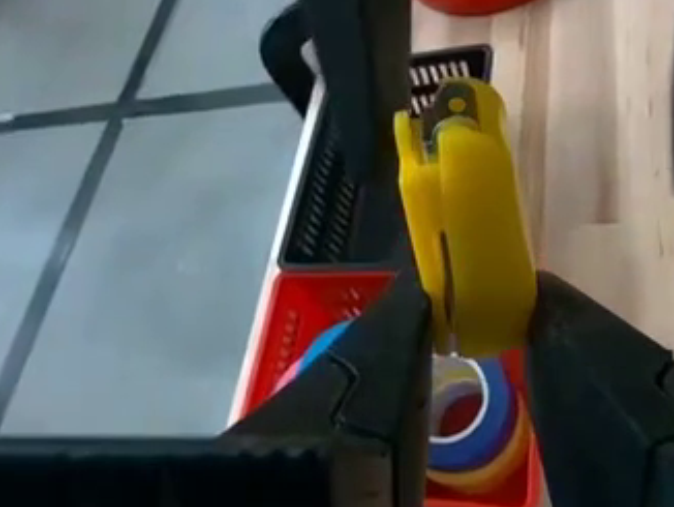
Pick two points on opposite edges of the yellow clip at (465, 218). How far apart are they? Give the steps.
Real span ≈ 1.5 cm
Edge pixels: (409, 229), (519, 208)
Span in pixels = √((519 − 409)² + (229 − 208)²) = 112 px
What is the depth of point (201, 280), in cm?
161.9
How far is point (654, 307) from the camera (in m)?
0.356
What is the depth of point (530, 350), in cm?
9.2
